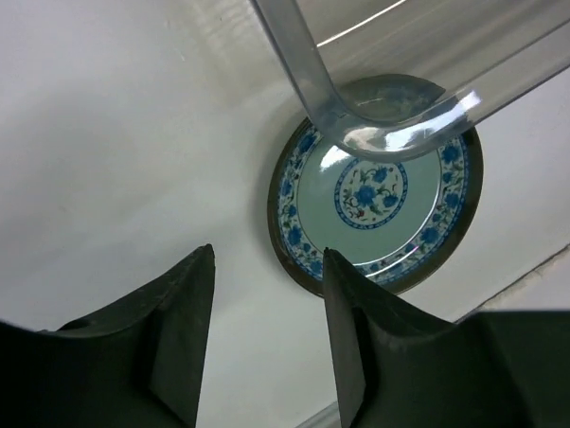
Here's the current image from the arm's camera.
### Give me the range from the camera to pixel (49,212). A rough figure will do.
0.20 meters

### Give me the range from the camera to pixel (323,101). A rough figure will do.
0.13 meters

### Give me the range from the camera to pixel (187,76). A rough figure will do.
0.20 meters

### Give me the range from the camera to pixel (312,220). A rough figure will do.
0.24 meters

### Give me the range from the camera to pixel (132,92). A rough figure will do.
0.19 meters

### Give me the range from the camera to pixel (356,419). A rough figure will do.
0.08 meters

